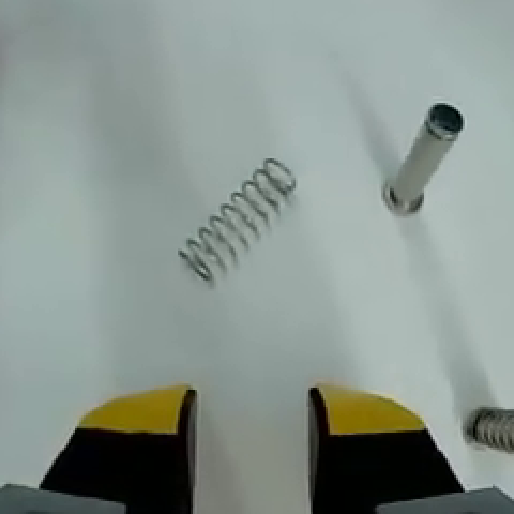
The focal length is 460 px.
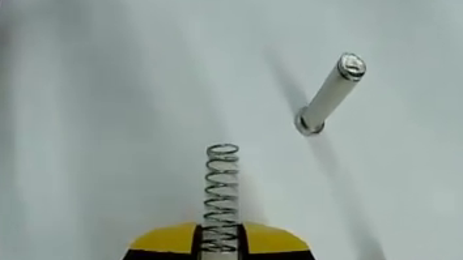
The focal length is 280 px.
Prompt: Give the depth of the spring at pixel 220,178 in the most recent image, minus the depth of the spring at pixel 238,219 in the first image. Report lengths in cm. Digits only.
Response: -4.6

